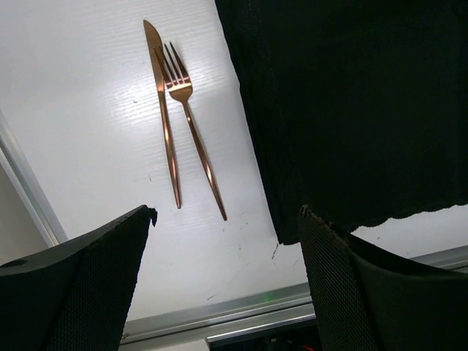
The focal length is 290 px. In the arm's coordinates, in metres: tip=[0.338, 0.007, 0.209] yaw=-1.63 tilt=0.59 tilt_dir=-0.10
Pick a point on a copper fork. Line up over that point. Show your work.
Copper fork: pixel (178, 80)
Where the gripper would land: (226, 143)
Gap right in the image ≈ -0.051 m
Gap up in the image ≈ 0.070 m
Image right, in the arm's axes = (cos(yaw), sin(yaw)) = (cos(-1.63), sin(-1.63)) = (-0.059, -0.998)
Image up, in the arm's axes = (-sin(yaw), cos(yaw)) = (0.998, -0.059)
Move = gap right · image right + gap up · image up = -0.051 · (-0.059, -0.998) + 0.070 · (0.998, -0.059) = (0.073, 0.047) m
New position = tip + move = (0.338, 0.007) + (0.073, 0.047) = (0.411, 0.054) m
Distance to move = √(0.073² + 0.047²) = 0.087 m
Already lined up (within 0.02 m)? 0.087 ≥ 0.02, so no
